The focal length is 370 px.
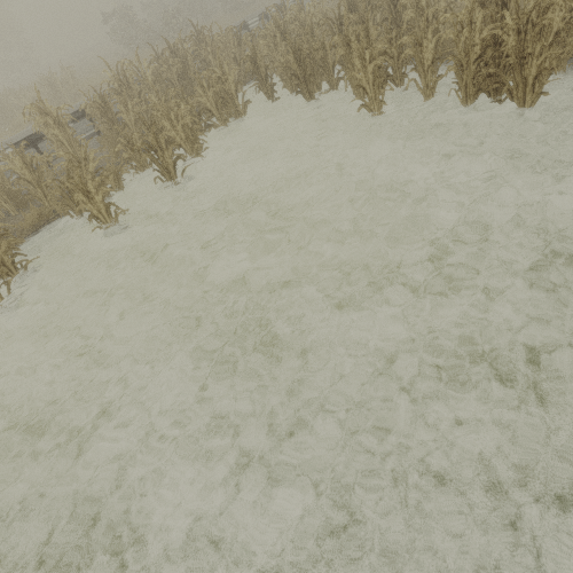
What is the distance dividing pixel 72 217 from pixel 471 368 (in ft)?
26.5

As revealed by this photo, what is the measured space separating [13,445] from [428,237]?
5935 mm

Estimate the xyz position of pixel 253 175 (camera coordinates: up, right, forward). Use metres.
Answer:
(2.51, -0.74, 8.12)

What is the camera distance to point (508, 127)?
6.00m

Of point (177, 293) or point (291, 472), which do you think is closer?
point (291, 472)

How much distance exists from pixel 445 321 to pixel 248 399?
2354 millimetres

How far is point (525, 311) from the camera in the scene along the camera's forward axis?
3.87m

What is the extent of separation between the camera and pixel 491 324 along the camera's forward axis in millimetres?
3916

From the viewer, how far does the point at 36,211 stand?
25.9 ft

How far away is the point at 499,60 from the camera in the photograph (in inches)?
233

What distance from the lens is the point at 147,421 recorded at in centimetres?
432

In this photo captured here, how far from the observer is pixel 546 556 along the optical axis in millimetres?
2599

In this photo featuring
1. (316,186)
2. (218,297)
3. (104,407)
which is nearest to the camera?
(104,407)

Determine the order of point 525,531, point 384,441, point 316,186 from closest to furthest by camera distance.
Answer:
point 525,531 → point 384,441 → point 316,186

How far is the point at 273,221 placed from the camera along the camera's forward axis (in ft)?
21.7

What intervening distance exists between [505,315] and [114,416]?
181 inches

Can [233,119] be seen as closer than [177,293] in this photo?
No

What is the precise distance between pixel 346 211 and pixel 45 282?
6.11 metres

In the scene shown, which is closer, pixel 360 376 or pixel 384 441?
pixel 384 441

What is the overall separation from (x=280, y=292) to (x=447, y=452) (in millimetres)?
2814

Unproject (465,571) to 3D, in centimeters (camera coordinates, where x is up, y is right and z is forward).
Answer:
(-196, 124, 266)
